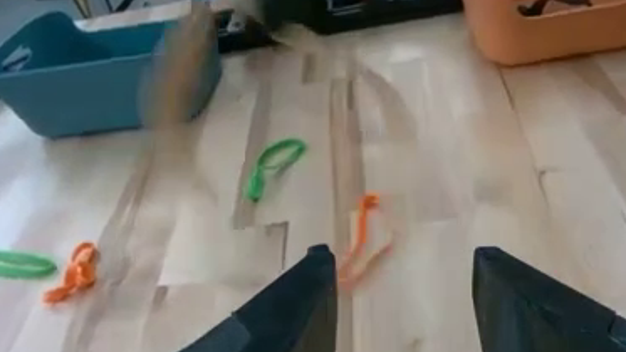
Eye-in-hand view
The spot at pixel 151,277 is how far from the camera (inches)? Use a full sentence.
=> The z-distance from the camera to the spot at pixel 151,277 is 14.8 in.
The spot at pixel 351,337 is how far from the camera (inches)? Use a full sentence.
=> The z-distance from the camera to the spot at pixel 351,337 is 12.0 in.
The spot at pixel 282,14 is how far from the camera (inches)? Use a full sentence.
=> The z-distance from the camera to the spot at pixel 282,14 is 7.7 in.
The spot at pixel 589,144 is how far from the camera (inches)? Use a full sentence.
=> The z-distance from the camera to the spot at pixel 589,144 is 14.8 in.
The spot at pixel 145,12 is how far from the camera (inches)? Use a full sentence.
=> The z-distance from the camera to the spot at pixel 145,12 is 29.9 in.
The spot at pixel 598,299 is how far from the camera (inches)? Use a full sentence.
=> The z-distance from the camera to the spot at pixel 598,299 is 11.2 in.
